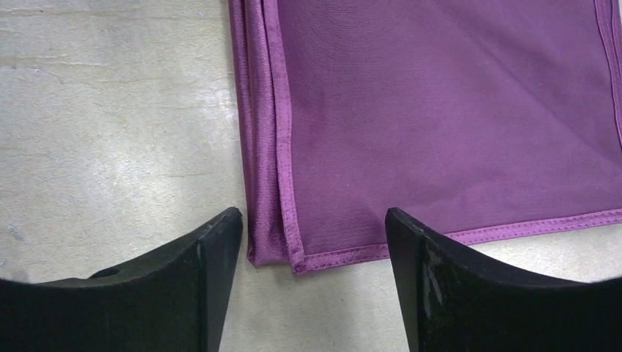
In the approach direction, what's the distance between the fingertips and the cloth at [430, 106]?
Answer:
6.2 cm.
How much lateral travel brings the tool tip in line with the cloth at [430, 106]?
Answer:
Right 6.5 cm.
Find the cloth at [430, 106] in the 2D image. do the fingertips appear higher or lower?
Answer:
Lower.
